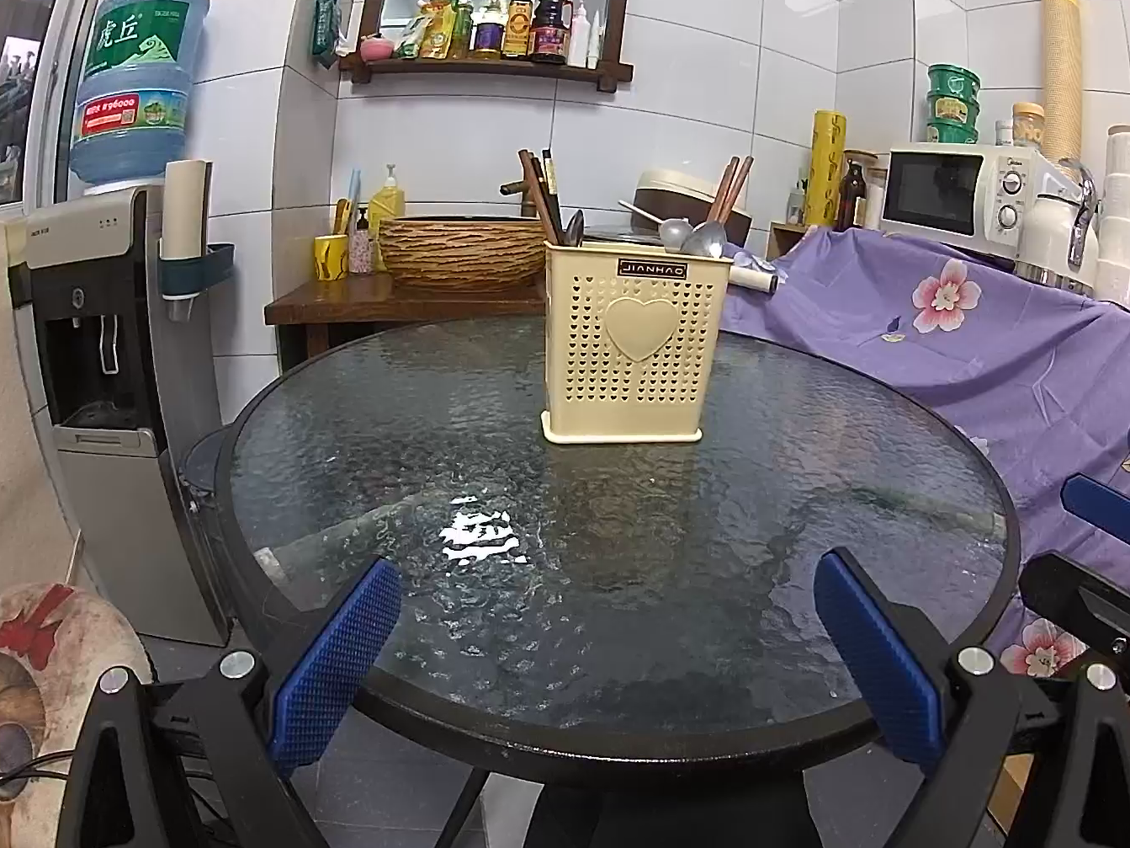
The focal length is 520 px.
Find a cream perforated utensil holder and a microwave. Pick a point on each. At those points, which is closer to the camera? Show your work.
Cream perforated utensil holder: at (631, 316), depth ≈ 38.1 cm
Microwave: at (953, 194), depth ≈ 88.4 cm
Comparison: 38.1 < 88.4
Answer: cream perforated utensil holder
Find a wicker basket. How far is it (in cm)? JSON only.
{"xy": [448, 251], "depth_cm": 90.3}
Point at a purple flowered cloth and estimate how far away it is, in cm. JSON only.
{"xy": [864, 312], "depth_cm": 98.9}
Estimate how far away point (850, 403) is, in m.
0.572
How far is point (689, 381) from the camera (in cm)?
41.6
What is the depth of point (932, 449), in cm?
46.2
